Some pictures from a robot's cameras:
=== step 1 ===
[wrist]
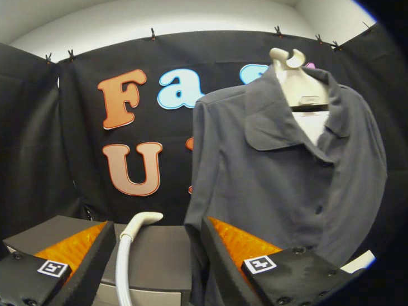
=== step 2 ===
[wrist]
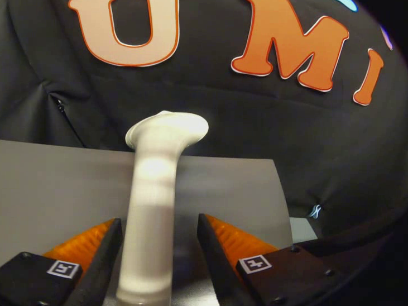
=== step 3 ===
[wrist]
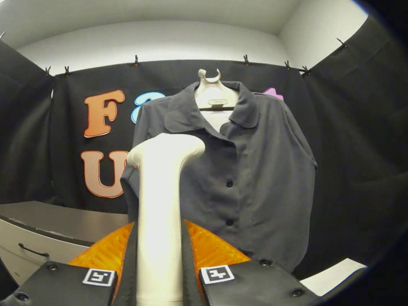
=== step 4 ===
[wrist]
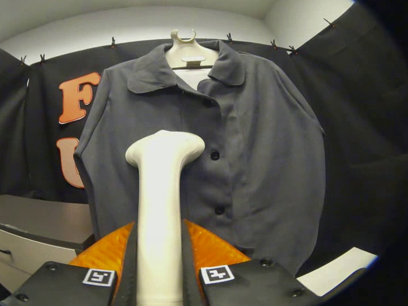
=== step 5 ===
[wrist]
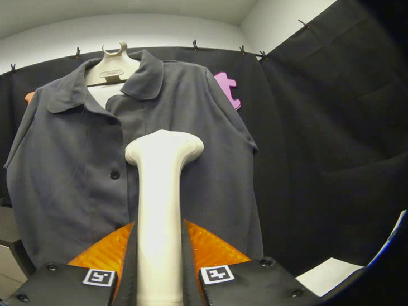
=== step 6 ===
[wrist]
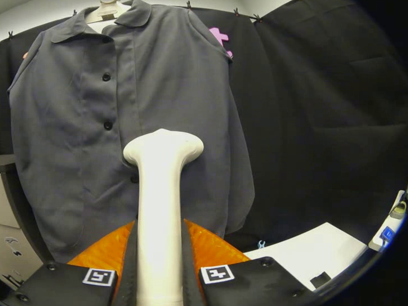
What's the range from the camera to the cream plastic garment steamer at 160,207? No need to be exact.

119 mm

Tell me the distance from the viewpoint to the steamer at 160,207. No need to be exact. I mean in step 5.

120 mm

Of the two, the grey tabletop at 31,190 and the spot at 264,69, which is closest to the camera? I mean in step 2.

the grey tabletop at 31,190

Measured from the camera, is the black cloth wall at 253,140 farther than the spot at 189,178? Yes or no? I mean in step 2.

yes

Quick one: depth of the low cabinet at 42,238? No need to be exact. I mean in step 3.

278 mm

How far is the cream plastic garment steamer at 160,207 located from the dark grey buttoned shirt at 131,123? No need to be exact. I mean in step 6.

203 mm

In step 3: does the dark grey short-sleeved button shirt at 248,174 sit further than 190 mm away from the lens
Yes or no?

yes

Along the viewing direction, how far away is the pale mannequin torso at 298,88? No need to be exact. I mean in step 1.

293 mm

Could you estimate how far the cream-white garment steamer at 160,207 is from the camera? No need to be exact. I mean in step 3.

120 mm

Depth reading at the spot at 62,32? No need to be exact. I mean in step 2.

300 mm

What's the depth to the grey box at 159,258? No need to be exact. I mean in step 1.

358 mm

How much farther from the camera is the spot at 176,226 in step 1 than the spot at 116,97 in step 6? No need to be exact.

290 mm

